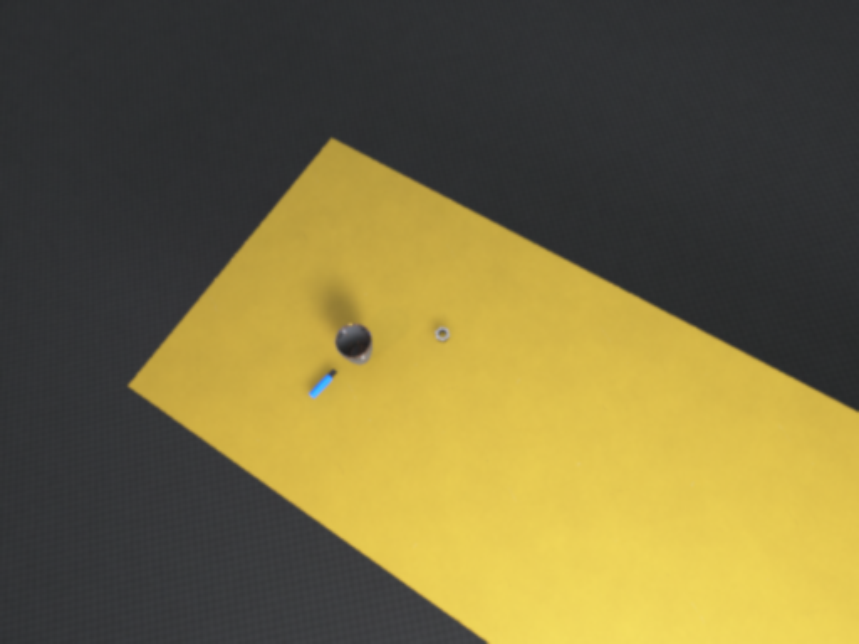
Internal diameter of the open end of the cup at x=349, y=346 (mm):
50
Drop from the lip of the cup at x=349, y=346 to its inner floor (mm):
59
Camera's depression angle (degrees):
68
